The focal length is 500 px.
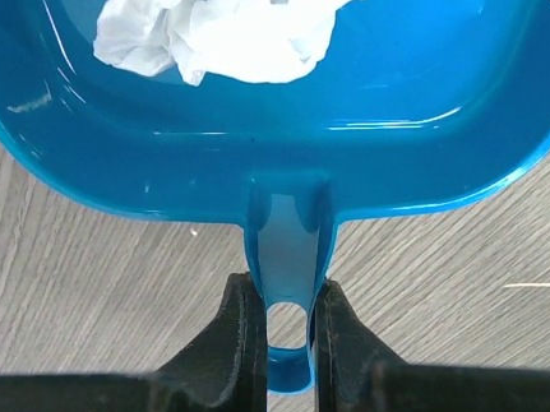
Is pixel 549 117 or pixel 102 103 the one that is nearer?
pixel 549 117

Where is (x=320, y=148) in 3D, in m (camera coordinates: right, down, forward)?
(0.011, -0.014, 0.121)

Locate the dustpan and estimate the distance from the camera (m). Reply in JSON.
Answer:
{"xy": [403, 84], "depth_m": 0.117}

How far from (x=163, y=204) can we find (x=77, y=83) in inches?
1.47

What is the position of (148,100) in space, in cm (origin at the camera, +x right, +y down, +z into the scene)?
(-3.0, -2.5, 12.2)

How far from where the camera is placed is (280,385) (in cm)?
14.7

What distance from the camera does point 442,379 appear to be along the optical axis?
3.4 cm

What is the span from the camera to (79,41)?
4.52 inches

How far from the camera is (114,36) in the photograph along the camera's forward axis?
0.313 ft

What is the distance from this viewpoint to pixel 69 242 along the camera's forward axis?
17.8cm

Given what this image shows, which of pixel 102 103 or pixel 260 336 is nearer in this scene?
pixel 260 336

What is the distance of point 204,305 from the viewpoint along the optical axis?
0.195 m

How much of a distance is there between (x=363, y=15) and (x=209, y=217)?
5.5cm

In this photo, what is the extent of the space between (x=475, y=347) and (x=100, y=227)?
0.154 meters

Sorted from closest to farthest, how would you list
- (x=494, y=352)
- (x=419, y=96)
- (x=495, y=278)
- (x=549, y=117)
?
(x=549, y=117)
(x=419, y=96)
(x=495, y=278)
(x=494, y=352)

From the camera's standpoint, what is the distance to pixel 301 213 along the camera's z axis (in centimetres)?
11.6

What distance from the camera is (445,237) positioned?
0.540 ft

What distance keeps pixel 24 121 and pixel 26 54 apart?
1.5 centimetres

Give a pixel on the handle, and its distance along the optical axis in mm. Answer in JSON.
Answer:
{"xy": [290, 295], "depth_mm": 128}
